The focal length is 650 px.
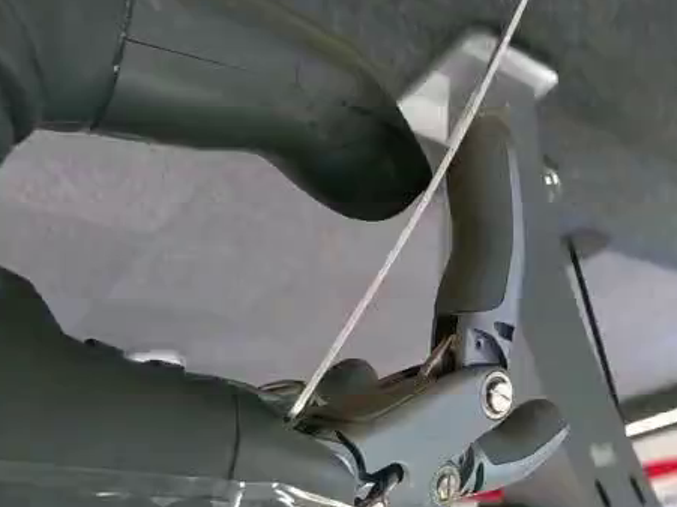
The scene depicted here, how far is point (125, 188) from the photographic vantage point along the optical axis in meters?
1.70

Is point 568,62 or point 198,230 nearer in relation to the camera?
point 568,62

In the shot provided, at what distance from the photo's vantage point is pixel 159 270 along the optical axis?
209.9 cm

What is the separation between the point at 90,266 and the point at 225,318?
593 mm

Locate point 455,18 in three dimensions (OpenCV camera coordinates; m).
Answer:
(0.237, -0.474, 1.288)

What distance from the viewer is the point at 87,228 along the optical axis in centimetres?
184.8

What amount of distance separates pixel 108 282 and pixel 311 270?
24.73 inches

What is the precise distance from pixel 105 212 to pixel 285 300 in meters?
0.80

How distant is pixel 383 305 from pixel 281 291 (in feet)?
1.37

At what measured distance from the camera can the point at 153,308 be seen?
7.683 ft

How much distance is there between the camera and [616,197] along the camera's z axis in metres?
2.00

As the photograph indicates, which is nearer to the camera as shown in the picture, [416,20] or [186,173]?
[416,20]

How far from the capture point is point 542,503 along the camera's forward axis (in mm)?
994

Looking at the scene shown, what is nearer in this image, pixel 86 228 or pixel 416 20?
pixel 416 20

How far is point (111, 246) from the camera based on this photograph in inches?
76.57

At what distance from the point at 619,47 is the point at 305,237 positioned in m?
1.05

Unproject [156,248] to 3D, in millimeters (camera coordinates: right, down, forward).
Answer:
(-519, -15, 1983)

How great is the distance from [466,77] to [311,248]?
2.889ft

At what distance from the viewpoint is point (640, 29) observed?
53.28 inches

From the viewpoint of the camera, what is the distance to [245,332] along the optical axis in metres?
2.62

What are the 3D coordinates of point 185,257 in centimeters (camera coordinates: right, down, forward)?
(-45.1, 1.2, 203.9)
